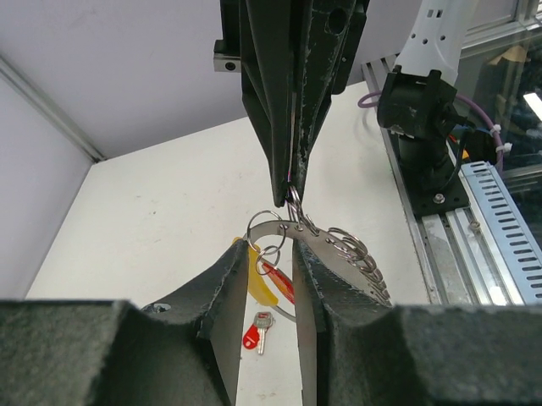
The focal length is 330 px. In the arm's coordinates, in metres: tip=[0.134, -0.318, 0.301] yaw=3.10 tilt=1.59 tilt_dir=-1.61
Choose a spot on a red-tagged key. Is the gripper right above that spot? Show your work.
Red-tagged key: pixel (251, 337)
Going straight down, the gripper lands at: (369, 386)
Offset right in the picture ~ -0.136 m
Offset up in the picture ~ 0.063 m
Picture right, in the arm's axes = (cos(yaw), sin(yaw)) = (cos(3.10), sin(3.10)) = (-0.999, 0.042)
Picture up, in the arm's axes = (-sin(yaw), cos(yaw)) = (-0.042, -0.999)
Move = offset right * picture right + offset up * picture up = -0.136 * (-0.999, 0.042) + 0.063 * (-0.042, -0.999) = (0.133, -0.069) m
Target = tip + move = (0.134, -0.318) + (0.133, -0.069) = (0.267, -0.387) m
Distance to move = sqrt(0.133**2 + (-0.069)**2) = 0.150 m
Lined up (within 0.02 m)? 0.150 >= 0.02, so no
